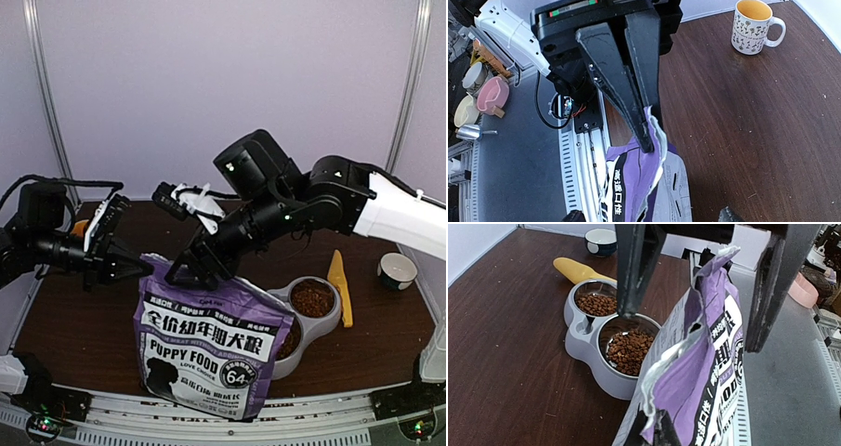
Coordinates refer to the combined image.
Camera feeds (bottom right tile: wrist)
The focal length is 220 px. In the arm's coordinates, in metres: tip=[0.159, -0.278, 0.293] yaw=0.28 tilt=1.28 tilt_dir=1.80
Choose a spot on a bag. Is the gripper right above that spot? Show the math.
Bag: pixel (697, 364)
Where the gripper would land: (652, 420)
Error right in the image ≈ 0.029 m
Error up in the image ≈ 0.040 m
Image right, in the arm's axes = (cos(yaw), sin(yaw)) = (cos(0.28), sin(0.28)) = (0.961, 0.276)
Image up, in the arm's axes = (-sin(yaw), cos(yaw)) = (-0.276, 0.961)
Move = error right × image right + error up × image up = 0.029 × (0.961, 0.276) + 0.040 × (-0.276, 0.961) = (0.017, 0.046) m
Target = tip + move = (0.159, -0.278) + (0.017, 0.046) = (0.176, -0.232) m
Distance to move = √(0.017² + 0.046²) = 0.049 m
Lined up (within 0.02 m)? 0.049 ≥ 0.02, so no
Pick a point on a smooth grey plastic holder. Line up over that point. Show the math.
Smooth grey plastic holder: pixel (581, 341)
Where the gripper would land: (652, 420)
Error right in the image ≈ -0.094 m
Error up in the image ≈ 0.216 m
Image right, in the arm's axes = (cos(yaw), sin(yaw)) = (cos(0.28), sin(0.28)) = (0.961, 0.276)
Image up, in the arm's axes = (-sin(yaw), cos(yaw)) = (-0.276, 0.961)
Move = error right × image right + error up × image up = -0.094 × (0.961, 0.276) + 0.216 × (-0.276, 0.961) = (-0.150, 0.182) m
Target = tip + move = (0.159, -0.278) + (-0.150, 0.182) = (0.009, -0.096) m
Distance to move = √((-0.150)² + 0.182²) = 0.236 m
Lined up before moving (within 0.02 m)? 0.236 ≥ 0.02, so no
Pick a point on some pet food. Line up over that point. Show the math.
Pet food: pixel (629, 350)
Where the gripper would land: (652, 420)
Error right in the image ≈ -0.004 m
Error up in the image ≈ 0.220 m
Image right, in the arm's axes = (cos(yaw), sin(yaw)) = (cos(0.28), sin(0.28)) = (0.961, 0.276)
Image up, in the arm's axes = (-sin(yaw), cos(yaw)) = (-0.276, 0.961)
Move = error right × image right + error up × image up = -0.004 × (0.961, 0.276) + 0.220 × (-0.276, 0.961) = (-0.065, 0.210) m
Target = tip + move = (0.159, -0.278) + (-0.065, 0.210) = (0.094, -0.068) m
Distance to move = √((-0.065)² + 0.210²) = 0.220 m
Lined up before moving (within 0.02 m)? 0.220 ≥ 0.02, so no
